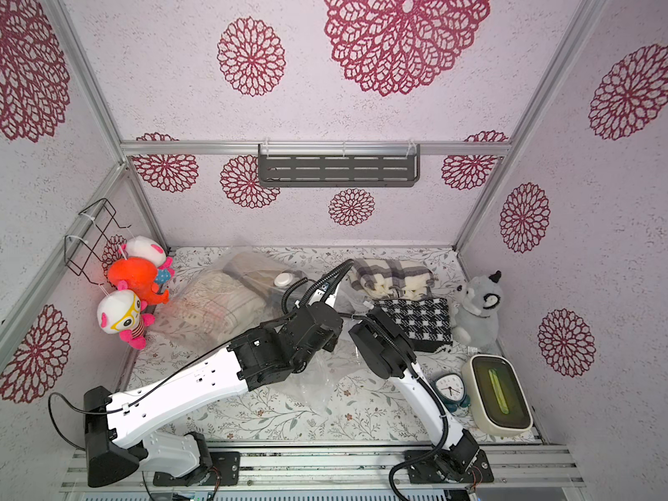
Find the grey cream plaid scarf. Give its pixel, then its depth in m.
(401, 279), 1.067 m
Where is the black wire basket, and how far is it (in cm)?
(94, 229), 80.6 cm
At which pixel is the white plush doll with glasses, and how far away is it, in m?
(118, 312), 0.811 m
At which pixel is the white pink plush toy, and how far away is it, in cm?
(139, 246), 96.1 cm
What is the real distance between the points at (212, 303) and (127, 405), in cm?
56.0
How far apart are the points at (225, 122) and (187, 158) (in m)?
0.182
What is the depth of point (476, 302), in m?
0.858
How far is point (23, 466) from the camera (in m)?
0.635
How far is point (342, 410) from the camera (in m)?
0.847
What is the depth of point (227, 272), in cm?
103.7
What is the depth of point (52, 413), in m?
0.452
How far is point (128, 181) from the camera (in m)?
1.006
